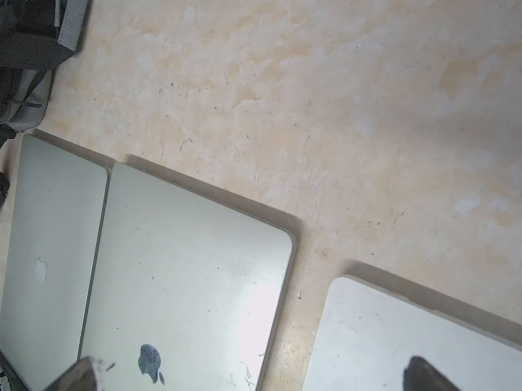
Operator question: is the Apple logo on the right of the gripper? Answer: no
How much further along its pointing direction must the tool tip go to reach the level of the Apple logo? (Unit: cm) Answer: approx. 12.2cm
